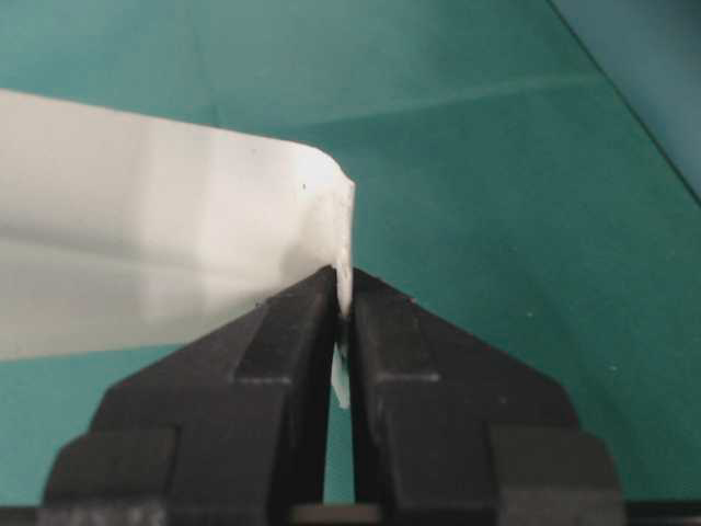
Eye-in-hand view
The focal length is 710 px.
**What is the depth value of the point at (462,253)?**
Approximately 22.0cm.

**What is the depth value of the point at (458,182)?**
Approximately 23.5cm.

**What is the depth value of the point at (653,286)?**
Approximately 21.2cm.

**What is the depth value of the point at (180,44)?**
Approximately 28.3cm.

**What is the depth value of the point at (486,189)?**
Approximately 23.3cm.

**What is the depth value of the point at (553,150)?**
Approximately 24.2cm.

